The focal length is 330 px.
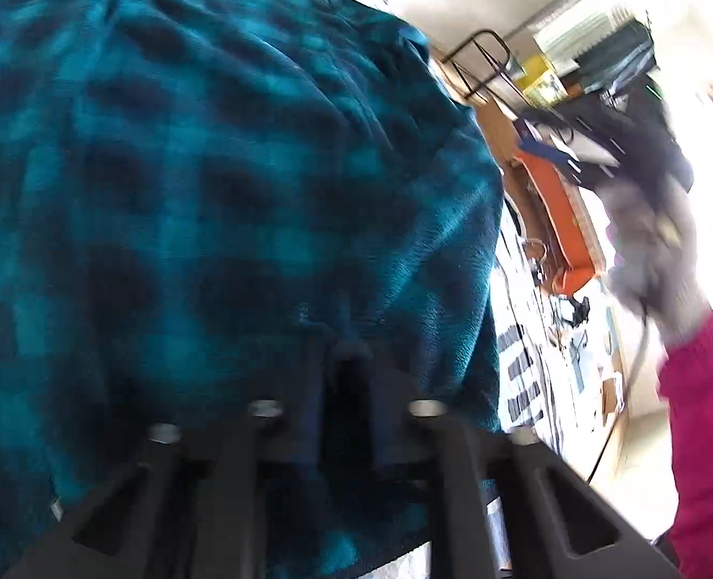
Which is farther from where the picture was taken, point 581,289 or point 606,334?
point 606,334

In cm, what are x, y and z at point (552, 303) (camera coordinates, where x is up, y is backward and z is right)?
(-7.3, -120.9, 82.9)

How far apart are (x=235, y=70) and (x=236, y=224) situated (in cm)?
10.4

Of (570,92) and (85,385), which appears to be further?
(570,92)

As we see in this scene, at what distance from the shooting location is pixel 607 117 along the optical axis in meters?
0.17

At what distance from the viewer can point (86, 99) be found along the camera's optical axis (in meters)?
0.09

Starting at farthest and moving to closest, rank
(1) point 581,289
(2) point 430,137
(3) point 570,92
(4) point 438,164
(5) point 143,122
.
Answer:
(3) point 570,92, (1) point 581,289, (2) point 430,137, (4) point 438,164, (5) point 143,122

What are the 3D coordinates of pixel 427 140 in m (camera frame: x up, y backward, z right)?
(0.121, -0.243, 0.059)

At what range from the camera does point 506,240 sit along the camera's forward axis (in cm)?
33.0

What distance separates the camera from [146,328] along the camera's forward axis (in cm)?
9.8

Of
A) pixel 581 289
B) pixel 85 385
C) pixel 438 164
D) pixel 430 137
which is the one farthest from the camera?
pixel 581 289

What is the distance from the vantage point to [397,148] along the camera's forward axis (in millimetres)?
226

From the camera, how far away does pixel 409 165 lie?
0.692 feet

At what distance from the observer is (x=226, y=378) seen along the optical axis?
11.2cm

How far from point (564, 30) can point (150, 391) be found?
2.15 metres

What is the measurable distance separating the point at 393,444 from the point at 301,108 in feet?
0.59

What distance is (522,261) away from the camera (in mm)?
344

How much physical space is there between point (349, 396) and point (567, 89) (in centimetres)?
257.1

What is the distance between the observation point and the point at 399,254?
0.16 meters

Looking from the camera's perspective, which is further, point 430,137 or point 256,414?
point 430,137

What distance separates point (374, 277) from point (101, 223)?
12.3 centimetres

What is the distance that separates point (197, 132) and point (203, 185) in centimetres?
3.2

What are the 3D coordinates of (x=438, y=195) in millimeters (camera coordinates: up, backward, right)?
(55, -186, 50)
